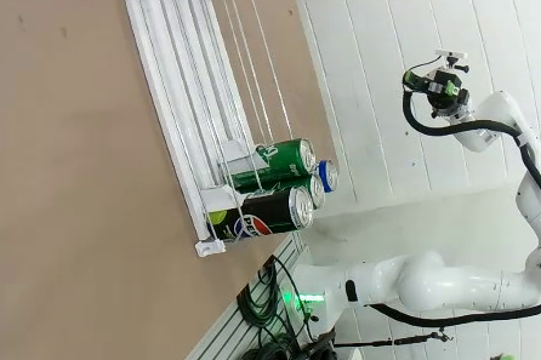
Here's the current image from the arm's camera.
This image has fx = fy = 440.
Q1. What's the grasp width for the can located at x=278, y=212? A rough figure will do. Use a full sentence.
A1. The can located at x=278, y=212 measures 5 cm across.

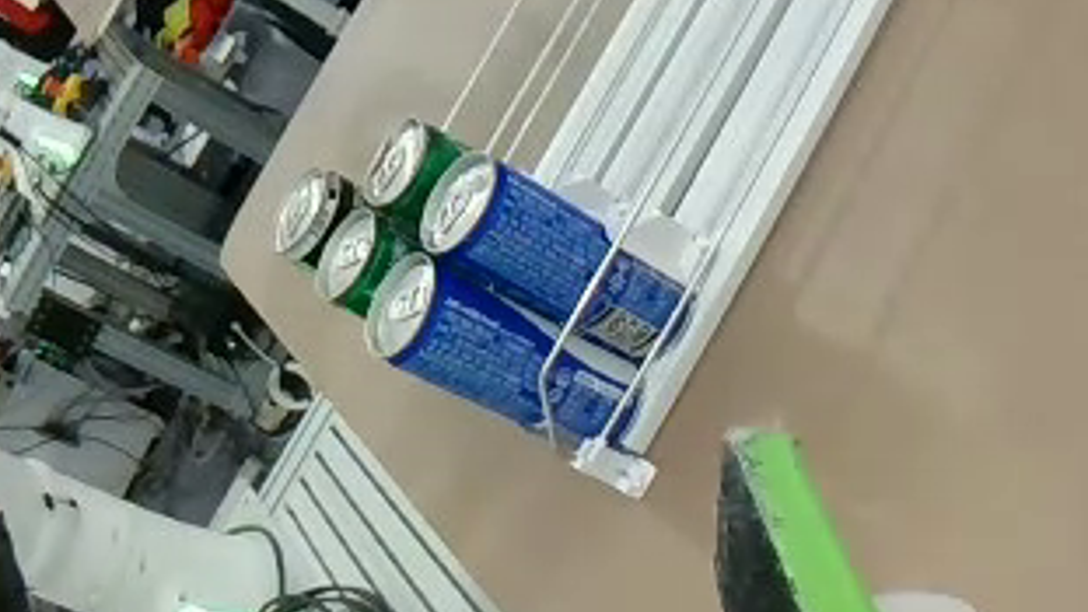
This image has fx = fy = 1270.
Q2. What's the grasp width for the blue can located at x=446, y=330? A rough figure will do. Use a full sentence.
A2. The blue can located at x=446, y=330 measures 5 cm across.

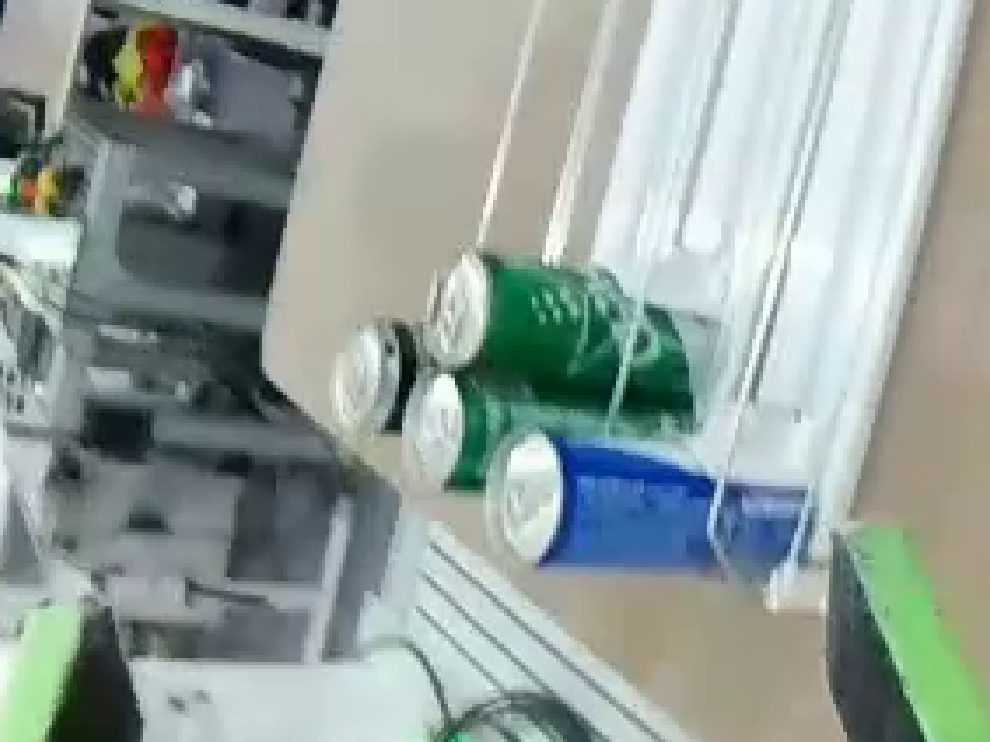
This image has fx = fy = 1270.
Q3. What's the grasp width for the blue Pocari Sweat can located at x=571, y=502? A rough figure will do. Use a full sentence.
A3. The blue Pocari Sweat can located at x=571, y=502 measures 5 cm across.

